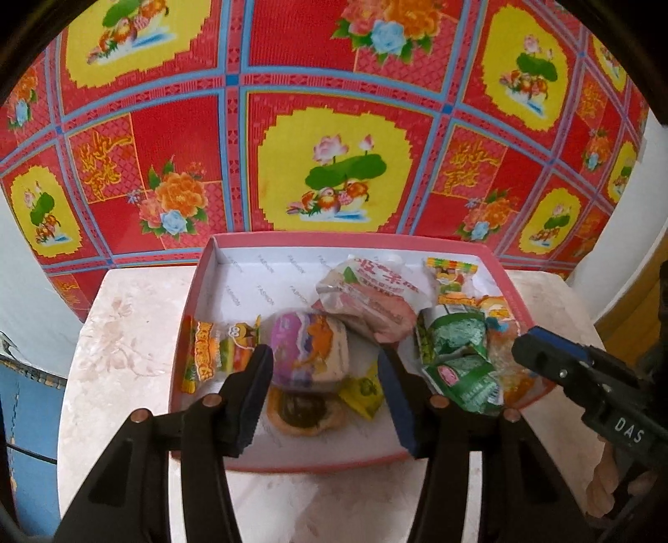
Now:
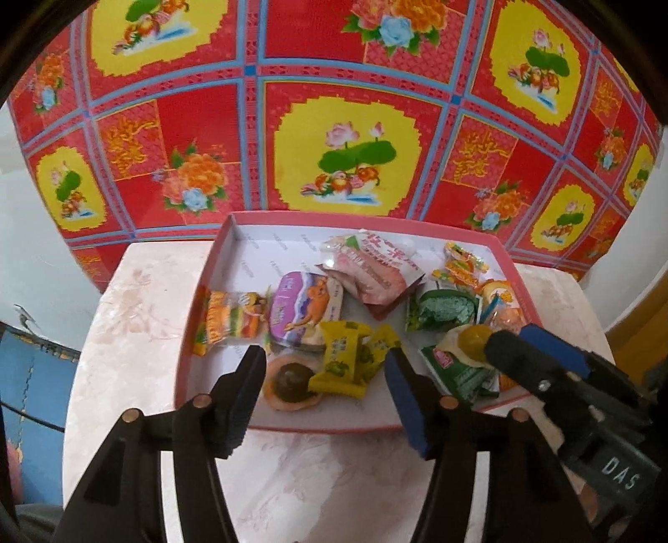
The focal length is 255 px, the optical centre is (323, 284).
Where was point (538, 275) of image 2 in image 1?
[528, 279]
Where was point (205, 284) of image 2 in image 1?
[190, 313]
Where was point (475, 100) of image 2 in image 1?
[466, 109]
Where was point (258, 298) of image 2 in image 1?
[248, 329]
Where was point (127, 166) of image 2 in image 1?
[101, 187]
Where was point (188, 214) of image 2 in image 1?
[167, 238]
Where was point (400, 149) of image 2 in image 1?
[390, 162]
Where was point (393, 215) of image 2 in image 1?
[382, 231]
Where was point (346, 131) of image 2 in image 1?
[335, 144]
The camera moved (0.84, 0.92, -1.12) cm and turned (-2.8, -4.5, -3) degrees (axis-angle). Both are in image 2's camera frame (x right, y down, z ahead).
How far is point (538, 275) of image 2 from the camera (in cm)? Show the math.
In image 1: (528, 279)
Lens distortion: too large to triangulate
Estimated depth ≈ 25.6 cm
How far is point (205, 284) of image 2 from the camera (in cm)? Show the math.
In image 1: (190, 313)
Lens distortion: too large to triangulate
Estimated depth ≈ 16.9 cm
